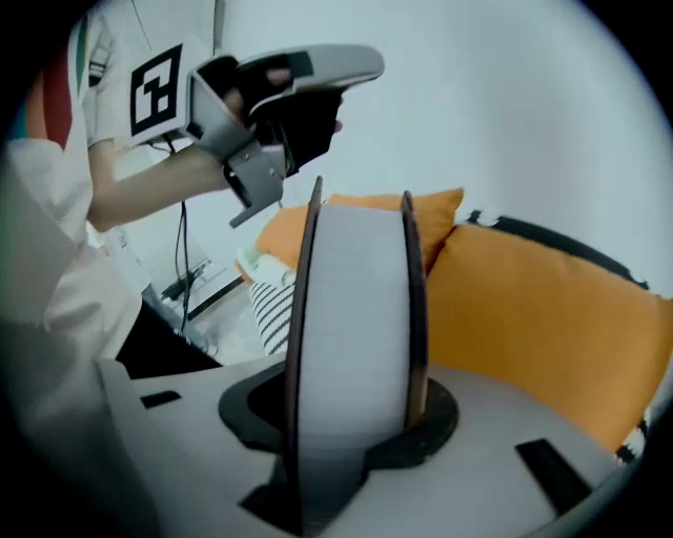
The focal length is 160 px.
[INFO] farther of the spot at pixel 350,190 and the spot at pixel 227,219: the spot at pixel 227,219
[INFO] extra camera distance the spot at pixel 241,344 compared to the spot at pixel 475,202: 23.3 in
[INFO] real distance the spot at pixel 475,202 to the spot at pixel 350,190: 19.9 in
